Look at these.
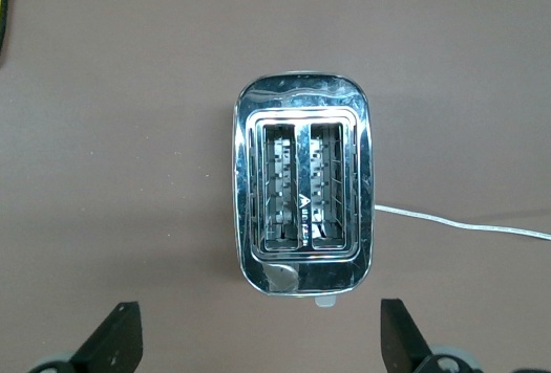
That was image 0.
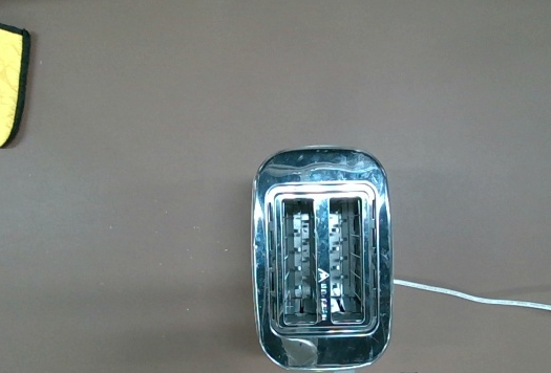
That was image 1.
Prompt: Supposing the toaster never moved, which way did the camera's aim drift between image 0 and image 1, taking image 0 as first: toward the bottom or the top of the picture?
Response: The top.

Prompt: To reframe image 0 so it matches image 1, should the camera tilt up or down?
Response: Up.

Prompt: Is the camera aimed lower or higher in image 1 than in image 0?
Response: Higher.

